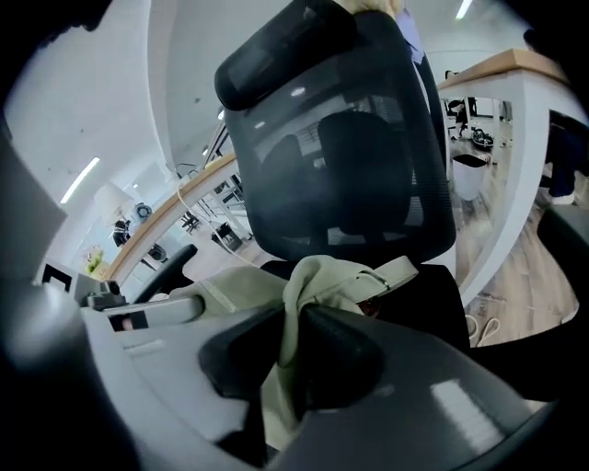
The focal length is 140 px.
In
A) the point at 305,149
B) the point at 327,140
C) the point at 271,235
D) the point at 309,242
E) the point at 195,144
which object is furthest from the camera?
the point at 195,144

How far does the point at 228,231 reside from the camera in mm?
1494

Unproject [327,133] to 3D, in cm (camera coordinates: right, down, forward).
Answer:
(6.1, -18.9, 22.2)

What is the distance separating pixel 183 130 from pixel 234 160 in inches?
195.00

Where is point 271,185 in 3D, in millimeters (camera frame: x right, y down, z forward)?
(-57, -121, 323)

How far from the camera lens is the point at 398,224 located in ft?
0.70

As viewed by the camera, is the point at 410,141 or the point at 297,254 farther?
the point at 297,254

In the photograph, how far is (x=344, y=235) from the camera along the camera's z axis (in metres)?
0.28

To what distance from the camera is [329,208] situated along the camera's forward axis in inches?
10.74

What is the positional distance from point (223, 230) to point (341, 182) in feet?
4.95

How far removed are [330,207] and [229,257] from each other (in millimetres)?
1595

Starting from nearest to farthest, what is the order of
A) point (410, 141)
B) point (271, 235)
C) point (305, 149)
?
point (410, 141) < point (305, 149) < point (271, 235)

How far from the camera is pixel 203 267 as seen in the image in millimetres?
1830

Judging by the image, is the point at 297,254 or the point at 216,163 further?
the point at 216,163

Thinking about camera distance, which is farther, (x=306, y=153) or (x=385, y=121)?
(x=306, y=153)

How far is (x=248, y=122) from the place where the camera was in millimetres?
303

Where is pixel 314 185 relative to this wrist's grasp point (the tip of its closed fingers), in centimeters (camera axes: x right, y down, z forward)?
(4.7, -15.4, 16.4)

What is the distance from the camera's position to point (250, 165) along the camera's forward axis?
33.8 cm

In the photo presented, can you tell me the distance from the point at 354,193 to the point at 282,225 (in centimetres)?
18.6

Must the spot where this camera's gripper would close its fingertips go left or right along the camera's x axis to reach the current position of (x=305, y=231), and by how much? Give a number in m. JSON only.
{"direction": "right", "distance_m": 0.032}

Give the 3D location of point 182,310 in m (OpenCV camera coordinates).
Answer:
(-0.104, 0.070, 0.099)

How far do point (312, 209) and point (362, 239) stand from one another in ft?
0.40

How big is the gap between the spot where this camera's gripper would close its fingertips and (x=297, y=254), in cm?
26.6

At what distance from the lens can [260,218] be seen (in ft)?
1.21

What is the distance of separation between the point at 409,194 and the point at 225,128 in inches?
37.04

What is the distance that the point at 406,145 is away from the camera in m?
0.16
